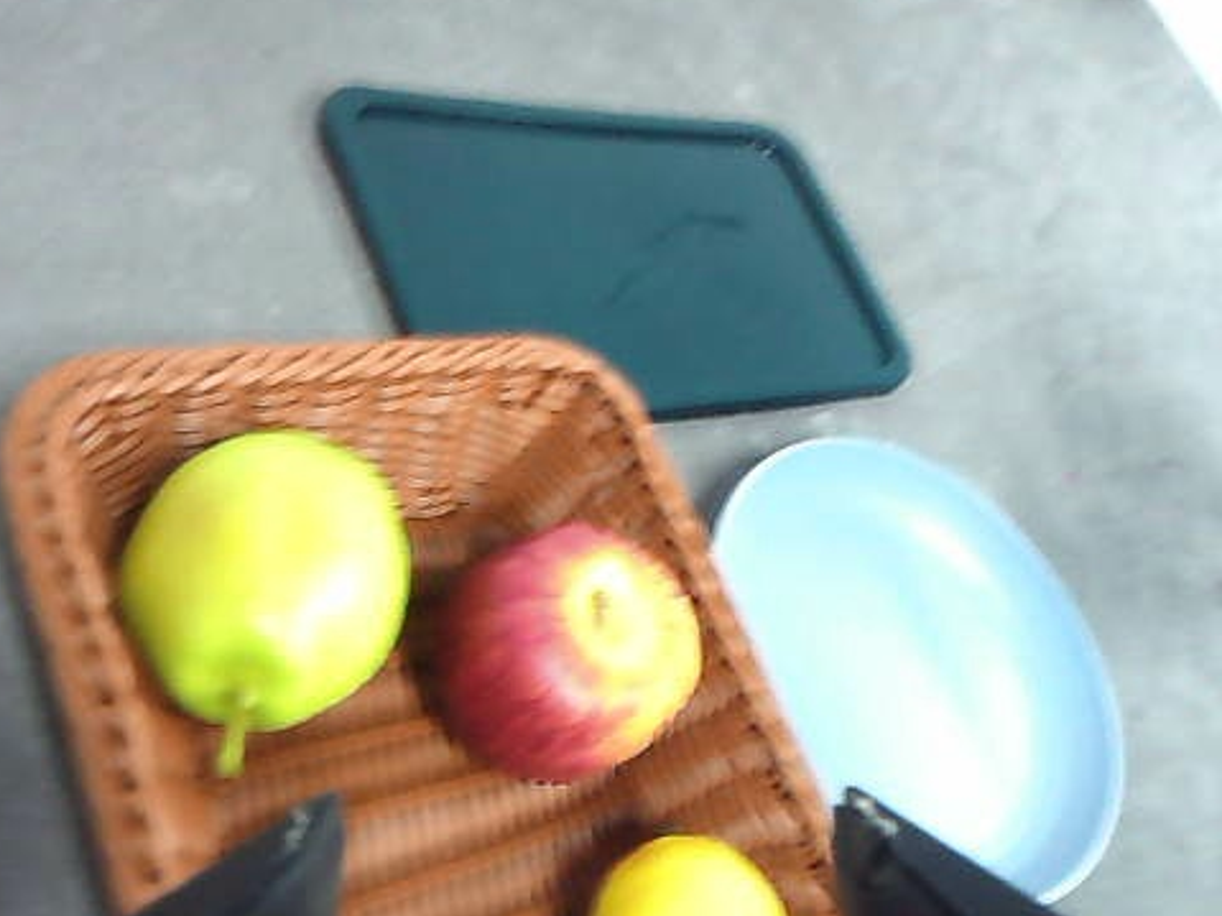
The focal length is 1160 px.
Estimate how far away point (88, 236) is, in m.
0.40
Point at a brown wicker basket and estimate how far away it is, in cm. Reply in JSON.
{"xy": [75, 442], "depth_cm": 29.5}
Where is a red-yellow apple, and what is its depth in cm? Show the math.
Location: (567, 651)
Edges: (445, 709), (691, 597)
Size in pixels = √((691 - 445)² + (709 - 597)²) = 270 px
True size ≈ 7.9 cm
Distance = focal length · true size / size in pixels = 1160 · 7.9 / 270 = 33.9 cm
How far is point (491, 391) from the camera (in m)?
0.38
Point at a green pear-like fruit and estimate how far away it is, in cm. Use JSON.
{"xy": [261, 577], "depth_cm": 27.7}
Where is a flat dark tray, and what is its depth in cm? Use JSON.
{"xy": [611, 238], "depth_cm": 51.7}
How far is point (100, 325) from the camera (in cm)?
38.3
